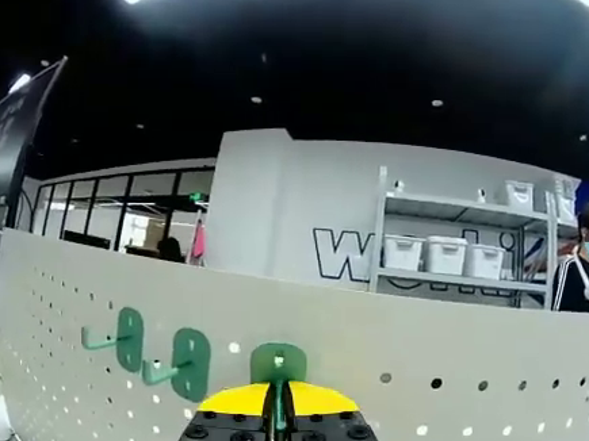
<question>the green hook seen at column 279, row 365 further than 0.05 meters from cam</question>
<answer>Yes.</answer>
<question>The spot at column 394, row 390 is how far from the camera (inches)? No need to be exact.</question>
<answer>I'd estimate 4 inches.</answer>
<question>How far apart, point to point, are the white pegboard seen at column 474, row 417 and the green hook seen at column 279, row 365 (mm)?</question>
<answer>Looks like 105 millimeters.</answer>
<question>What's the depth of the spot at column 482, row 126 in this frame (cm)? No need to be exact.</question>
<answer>The camera is 216 centimeters from the spot at column 482, row 126.</answer>
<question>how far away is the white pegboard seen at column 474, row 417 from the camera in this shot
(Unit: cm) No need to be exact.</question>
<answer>10 centimeters.</answer>
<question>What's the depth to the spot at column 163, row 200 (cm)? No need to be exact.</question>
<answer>Roughly 384 centimeters from the viewpoint.</answer>
